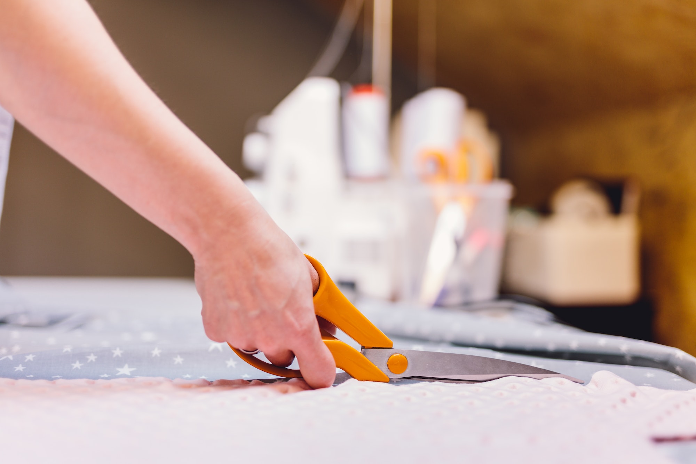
> Find the distance between the plastic storage container located at (x=454, y=242) and the camera.
Maybe 70.9 cm.
> For my depth test, please say which of the scissors located at (x=383, y=350) and the white thread spool located at (x=366, y=133) is the farther object.
The white thread spool, by depth.
> How far into the scene is the steel scissor blade located at (x=454, y=365), counting from the camera?
34.0 cm.
> i need the depth for pixel (x=614, y=200)
Pixel (x=614, y=200) sits about 90.8 cm away.
> From this vantage point, how far off is pixel (x=259, y=322)?
Depth: 29.6 cm.
> What is the distance between the camera and pixel (x=647, y=101)?
It's roughly 91.6 cm from the lens.
